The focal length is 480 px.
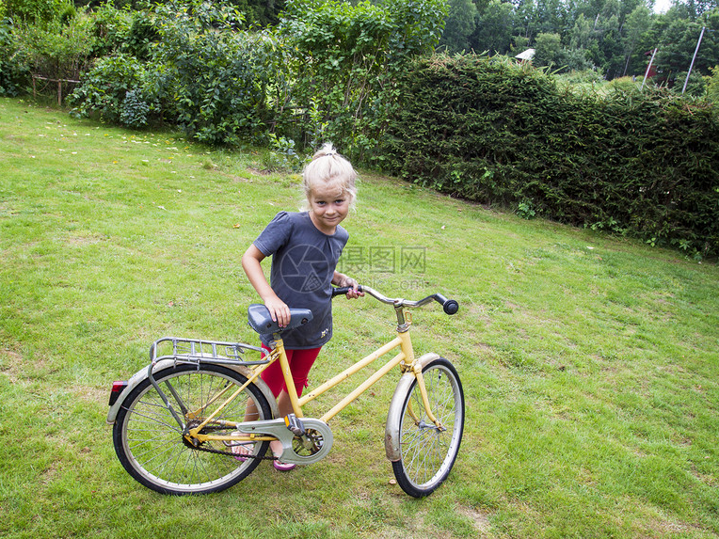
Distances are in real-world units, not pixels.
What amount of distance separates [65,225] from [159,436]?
12.4 feet

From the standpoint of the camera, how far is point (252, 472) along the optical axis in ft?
8.76

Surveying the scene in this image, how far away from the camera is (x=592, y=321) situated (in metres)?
5.15

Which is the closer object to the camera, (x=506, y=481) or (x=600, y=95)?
(x=506, y=481)

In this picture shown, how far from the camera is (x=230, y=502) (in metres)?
2.42

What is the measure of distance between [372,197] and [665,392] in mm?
5582

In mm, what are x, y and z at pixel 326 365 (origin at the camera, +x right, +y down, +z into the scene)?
(-256, 733, 3683)

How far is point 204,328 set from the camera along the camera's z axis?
388 centimetres

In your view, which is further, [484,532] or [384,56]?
[384,56]

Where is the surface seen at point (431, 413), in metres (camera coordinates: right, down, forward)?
(0.41, 0.81, 2.73)

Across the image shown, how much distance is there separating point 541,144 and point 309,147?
484 cm

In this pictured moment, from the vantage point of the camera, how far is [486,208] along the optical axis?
9.25 metres

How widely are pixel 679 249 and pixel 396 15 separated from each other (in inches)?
265

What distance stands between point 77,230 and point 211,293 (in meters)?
2.00

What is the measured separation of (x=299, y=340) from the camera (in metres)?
2.39

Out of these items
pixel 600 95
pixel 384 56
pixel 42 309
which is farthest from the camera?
pixel 384 56

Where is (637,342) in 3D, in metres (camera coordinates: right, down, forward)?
(2.77, 0.73, 4.84)

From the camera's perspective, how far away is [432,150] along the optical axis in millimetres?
9650

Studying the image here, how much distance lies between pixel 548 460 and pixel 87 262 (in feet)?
14.1

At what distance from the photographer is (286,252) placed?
2.32m

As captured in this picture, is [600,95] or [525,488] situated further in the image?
[600,95]

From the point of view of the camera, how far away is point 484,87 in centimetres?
888

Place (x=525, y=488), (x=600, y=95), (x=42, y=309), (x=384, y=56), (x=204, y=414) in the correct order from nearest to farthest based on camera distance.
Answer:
(x=204, y=414) → (x=525, y=488) → (x=42, y=309) → (x=600, y=95) → (x=384, y=56)
